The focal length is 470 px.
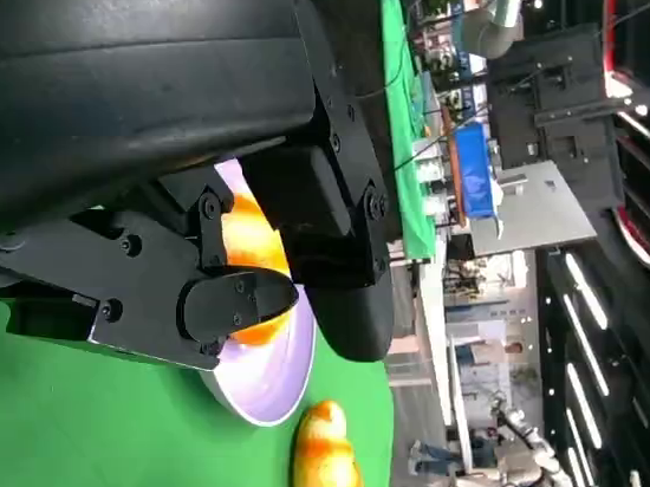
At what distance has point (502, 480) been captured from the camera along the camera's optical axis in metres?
2.425

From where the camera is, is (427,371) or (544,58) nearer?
(427,371)

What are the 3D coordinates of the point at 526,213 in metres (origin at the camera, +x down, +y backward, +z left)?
(-0.099, -1.523, -0.659)

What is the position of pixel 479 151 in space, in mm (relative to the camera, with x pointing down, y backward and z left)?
(-231, -1175, -388)

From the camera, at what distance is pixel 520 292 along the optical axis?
196.28 inches

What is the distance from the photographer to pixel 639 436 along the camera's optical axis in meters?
4.541

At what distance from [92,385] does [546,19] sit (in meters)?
5.839

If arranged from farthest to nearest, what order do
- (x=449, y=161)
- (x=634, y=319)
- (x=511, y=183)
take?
(x=634, y=319)
(x=511, y=183)
(x=449, y=161)

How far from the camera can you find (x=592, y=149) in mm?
2248

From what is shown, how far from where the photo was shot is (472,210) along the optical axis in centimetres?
118.7

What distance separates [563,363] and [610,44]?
322.5 centimetres

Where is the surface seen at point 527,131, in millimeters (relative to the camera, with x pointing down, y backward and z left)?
(-565, -2349, -1022)

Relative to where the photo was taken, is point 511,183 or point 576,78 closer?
point 511,183

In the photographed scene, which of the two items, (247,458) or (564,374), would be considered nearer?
(247,458)

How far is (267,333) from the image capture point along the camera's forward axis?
0.305 m

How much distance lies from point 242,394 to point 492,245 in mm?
1260

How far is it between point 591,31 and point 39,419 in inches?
107.95

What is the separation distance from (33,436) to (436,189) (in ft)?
3.644

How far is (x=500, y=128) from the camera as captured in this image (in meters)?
2.400

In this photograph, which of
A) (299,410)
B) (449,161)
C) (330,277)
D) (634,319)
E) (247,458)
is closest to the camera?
(330,277)

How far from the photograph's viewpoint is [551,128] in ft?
7.570

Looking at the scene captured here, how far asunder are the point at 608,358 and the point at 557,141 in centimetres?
337.6

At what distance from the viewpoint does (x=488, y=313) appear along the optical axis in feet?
16.706
